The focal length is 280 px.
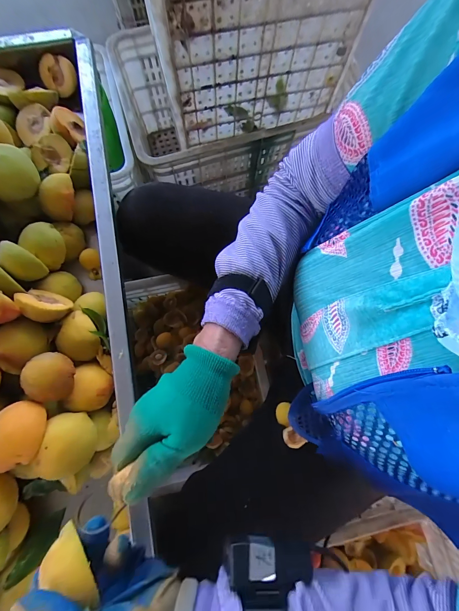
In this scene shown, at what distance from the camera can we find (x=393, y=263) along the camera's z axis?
7.61 inches

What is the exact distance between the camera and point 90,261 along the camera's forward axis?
0.386m

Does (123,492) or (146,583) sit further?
(146,583)

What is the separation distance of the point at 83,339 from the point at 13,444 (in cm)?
11.6

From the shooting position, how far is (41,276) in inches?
13.71

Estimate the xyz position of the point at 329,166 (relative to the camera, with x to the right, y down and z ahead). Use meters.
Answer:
(0.088, -0.122, 0.248)

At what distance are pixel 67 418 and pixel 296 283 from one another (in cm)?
28.6

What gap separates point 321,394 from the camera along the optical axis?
253 millimetres

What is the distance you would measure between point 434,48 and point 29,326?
1.372 ft

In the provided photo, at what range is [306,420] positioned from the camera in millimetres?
340

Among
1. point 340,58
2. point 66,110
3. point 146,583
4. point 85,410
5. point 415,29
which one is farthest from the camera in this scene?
point 340,58

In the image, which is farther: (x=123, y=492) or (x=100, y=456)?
(x=100, y=456)

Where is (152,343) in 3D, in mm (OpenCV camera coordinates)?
(-145, 72, 530)

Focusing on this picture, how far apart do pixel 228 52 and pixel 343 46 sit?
203mm

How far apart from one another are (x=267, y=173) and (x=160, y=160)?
291mm

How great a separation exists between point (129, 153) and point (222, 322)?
0.501m

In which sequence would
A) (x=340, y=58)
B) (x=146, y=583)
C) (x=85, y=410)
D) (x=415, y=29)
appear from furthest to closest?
(x=340, y=58)
(x=85, y=410)
(x=146, y=583)
(x=415, y=29)

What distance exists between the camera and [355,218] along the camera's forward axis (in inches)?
8.71

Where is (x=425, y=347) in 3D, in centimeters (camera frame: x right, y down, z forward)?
(12.2, 2.6, 17.6)

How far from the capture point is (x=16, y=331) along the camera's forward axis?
12.31 inches

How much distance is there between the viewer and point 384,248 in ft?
0.653

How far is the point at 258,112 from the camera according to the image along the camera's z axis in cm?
56.4

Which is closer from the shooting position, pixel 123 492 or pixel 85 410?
pixel 123 492
